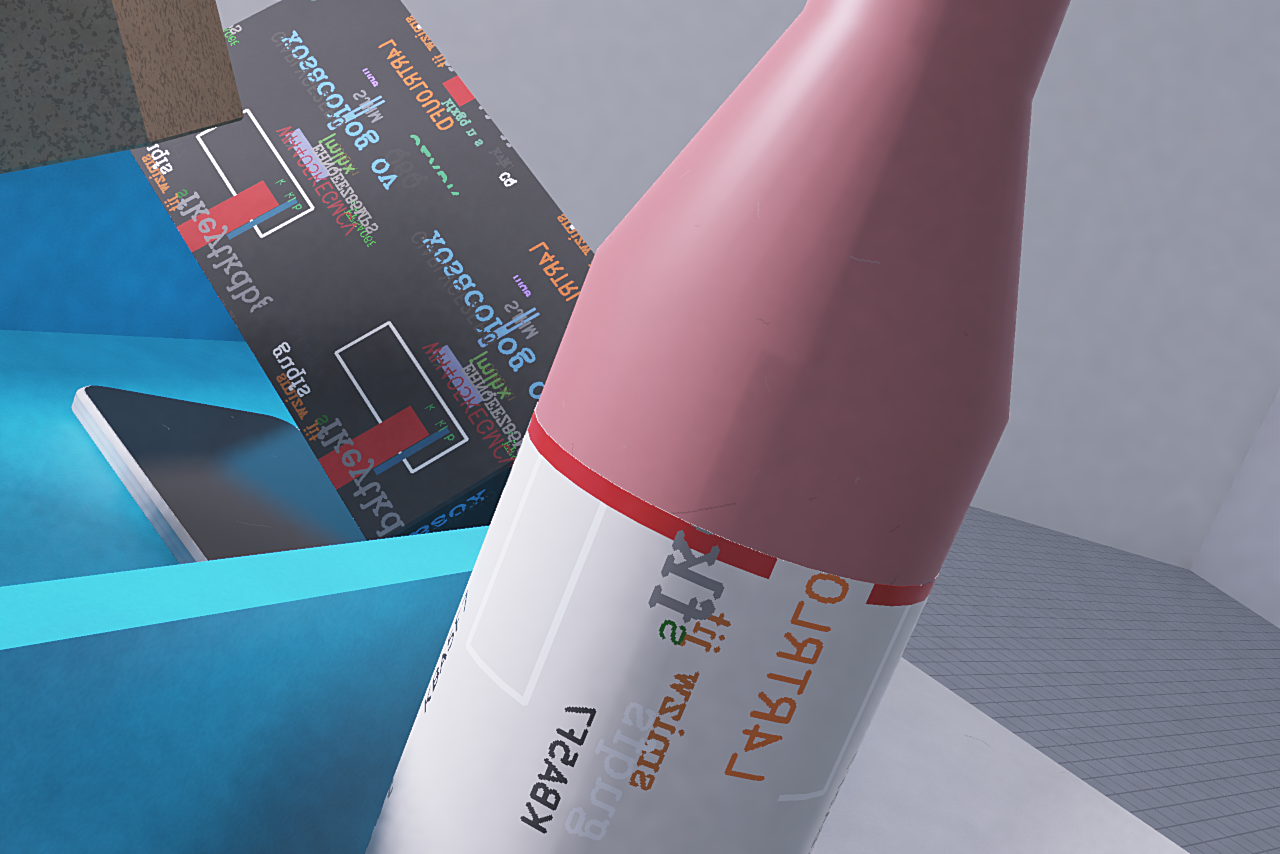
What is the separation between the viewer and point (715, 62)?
12.302ft

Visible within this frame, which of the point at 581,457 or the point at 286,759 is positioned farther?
the point at 286,759

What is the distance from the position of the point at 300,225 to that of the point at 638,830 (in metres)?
0.268

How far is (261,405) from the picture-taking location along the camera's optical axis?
550mm

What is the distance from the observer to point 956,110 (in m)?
0.184

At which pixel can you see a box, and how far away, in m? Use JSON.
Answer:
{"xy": [378, 257], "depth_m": 0.414}

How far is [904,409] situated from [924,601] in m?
0.034

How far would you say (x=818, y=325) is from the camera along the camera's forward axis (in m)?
0.179

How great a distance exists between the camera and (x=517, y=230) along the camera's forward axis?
41.5cm

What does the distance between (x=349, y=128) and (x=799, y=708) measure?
0.949 ft

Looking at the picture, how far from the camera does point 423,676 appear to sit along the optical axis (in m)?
0.261

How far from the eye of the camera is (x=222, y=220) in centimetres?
42.3

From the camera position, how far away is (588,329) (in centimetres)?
19.6

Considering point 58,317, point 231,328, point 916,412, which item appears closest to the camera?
point 916,412

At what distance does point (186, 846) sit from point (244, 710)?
0.023 meters

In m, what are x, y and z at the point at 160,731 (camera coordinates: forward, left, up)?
(0.207, 0.065, -0.041)

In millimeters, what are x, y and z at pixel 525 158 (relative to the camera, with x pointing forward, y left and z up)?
(3672, 275, 645)

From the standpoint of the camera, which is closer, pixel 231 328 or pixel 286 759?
pixel 286 759
